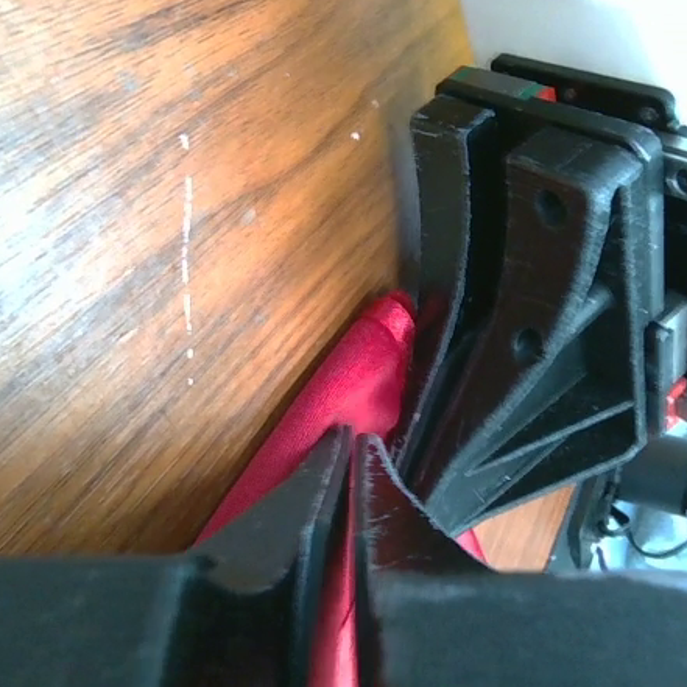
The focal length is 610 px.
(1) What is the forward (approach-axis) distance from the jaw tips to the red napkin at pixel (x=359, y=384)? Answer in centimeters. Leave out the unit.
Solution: 1.0
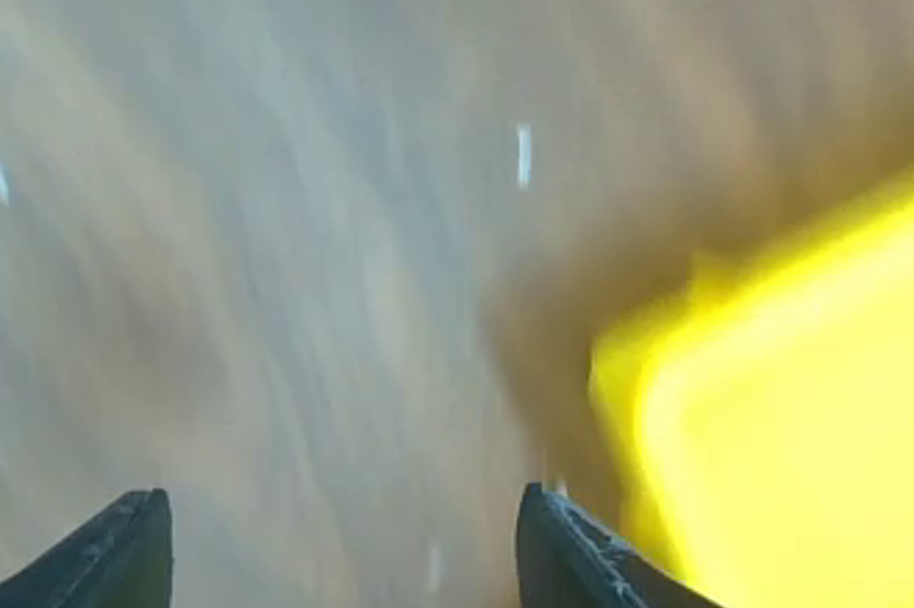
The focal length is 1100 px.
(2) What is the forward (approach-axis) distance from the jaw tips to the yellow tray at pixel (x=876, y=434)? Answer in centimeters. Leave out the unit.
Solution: 12.7
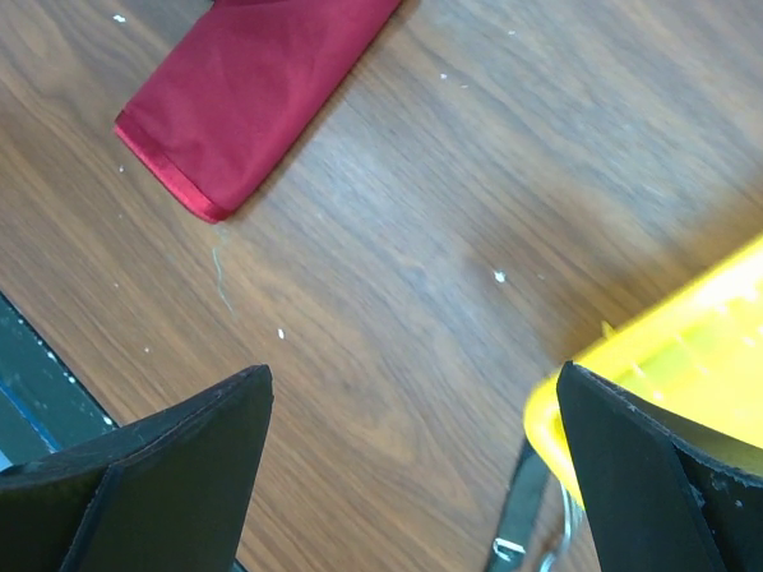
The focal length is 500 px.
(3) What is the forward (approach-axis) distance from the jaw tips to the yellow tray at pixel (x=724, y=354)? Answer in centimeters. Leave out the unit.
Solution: 5.7
